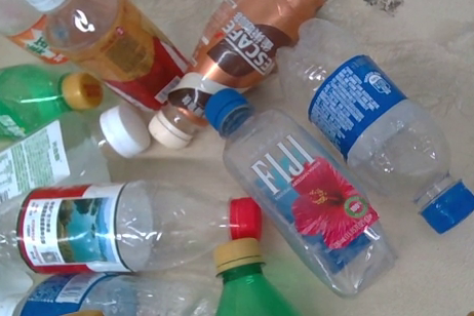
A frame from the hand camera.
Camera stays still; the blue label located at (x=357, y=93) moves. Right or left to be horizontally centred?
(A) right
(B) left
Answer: B
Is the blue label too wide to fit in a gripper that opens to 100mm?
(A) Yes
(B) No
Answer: B
